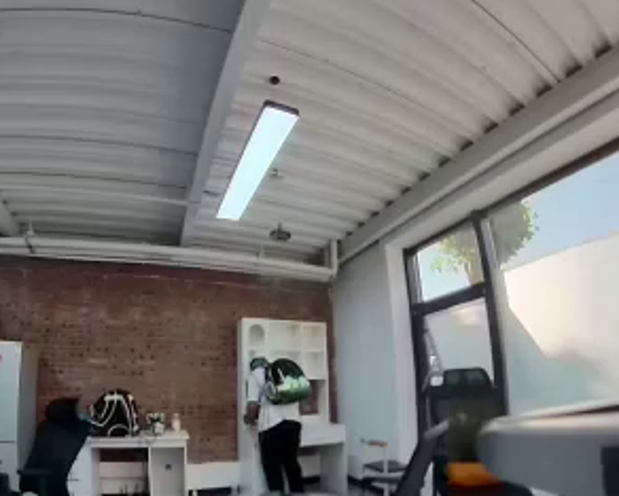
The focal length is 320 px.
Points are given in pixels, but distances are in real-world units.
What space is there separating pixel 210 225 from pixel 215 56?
194.4cm

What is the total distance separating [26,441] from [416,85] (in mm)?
3960

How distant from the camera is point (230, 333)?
335.4cm

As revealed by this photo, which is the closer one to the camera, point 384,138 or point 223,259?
point 384,138

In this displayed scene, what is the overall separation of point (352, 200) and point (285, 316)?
61.73 inches

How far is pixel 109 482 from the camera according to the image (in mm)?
2057

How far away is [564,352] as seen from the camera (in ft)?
5.998

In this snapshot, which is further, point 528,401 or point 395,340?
point 395,340

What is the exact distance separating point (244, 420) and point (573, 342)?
2.707 metres

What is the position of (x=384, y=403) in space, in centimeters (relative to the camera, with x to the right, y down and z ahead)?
(75.3, 145.9, 278.4)

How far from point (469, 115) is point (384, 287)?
173.4 cm

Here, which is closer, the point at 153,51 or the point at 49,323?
the point at 153,51

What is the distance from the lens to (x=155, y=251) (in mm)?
2986

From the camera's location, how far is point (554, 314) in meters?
1.980

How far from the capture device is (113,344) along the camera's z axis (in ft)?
9.041

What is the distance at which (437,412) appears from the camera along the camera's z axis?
1876mm

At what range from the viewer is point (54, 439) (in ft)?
4.818

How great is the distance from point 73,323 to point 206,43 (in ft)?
9.044

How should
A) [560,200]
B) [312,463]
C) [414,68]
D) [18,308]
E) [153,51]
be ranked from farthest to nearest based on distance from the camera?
1. [312,463]
2. [18,308]
3. [560,200]
4. [414,68]
5. [153,51]

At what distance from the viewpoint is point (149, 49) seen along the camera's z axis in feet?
5.253

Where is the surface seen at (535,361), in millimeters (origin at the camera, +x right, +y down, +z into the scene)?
(1670, 731, 1995)

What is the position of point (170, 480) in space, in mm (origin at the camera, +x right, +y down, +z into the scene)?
(-1289, 2096, 2255)

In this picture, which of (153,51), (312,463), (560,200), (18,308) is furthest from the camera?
(312,463)
